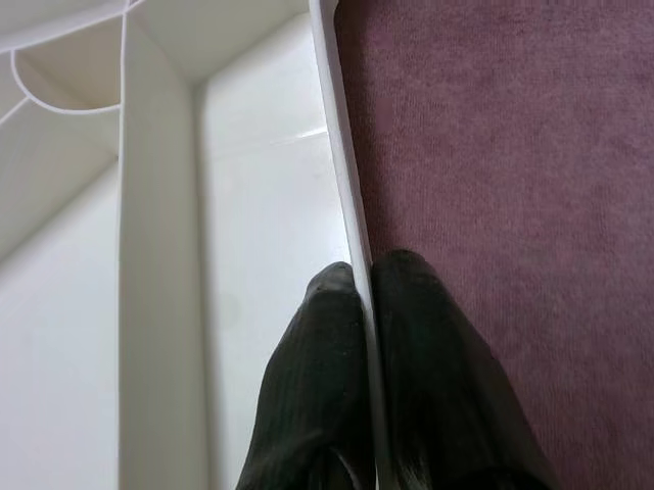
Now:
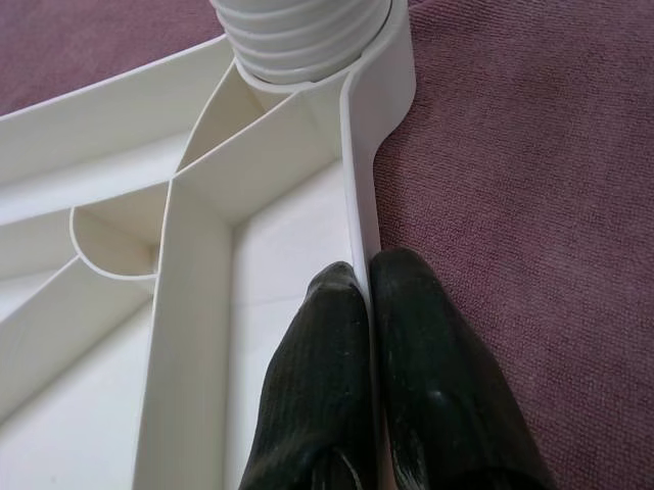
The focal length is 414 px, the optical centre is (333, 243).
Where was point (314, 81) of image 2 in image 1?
out of view
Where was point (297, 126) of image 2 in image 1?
out of view
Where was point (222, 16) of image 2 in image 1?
out of view
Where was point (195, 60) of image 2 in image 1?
out of view
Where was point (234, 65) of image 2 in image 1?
out of view
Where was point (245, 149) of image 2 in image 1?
out of view
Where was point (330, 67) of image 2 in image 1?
out of view
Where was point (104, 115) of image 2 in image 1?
out of view
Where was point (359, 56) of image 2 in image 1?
out of view
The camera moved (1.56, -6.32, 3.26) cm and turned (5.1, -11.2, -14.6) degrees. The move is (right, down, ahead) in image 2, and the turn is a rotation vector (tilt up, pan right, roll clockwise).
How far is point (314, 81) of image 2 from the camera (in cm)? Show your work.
In image 1: out of view, so can't triangulate
Depth by eye ≈ 11.9 cm
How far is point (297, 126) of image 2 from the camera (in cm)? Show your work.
In image 1: out of view, so can't triangulate
Depth by eye ≈ 12.7 cm
